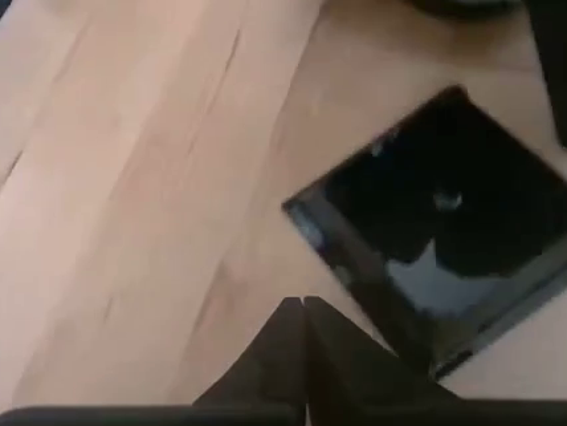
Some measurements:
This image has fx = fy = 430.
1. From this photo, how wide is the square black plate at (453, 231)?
Approximately 0.058 m
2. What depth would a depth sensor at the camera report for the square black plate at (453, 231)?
Approximately 0.106 m
